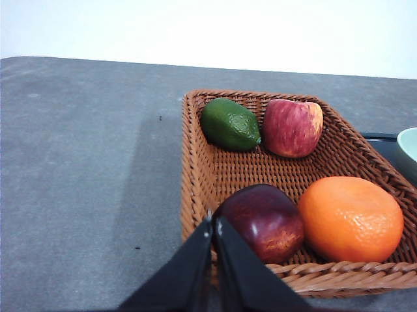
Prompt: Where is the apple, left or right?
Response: right

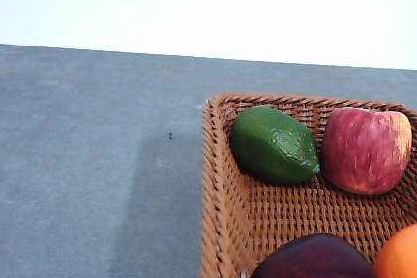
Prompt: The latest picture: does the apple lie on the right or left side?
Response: right

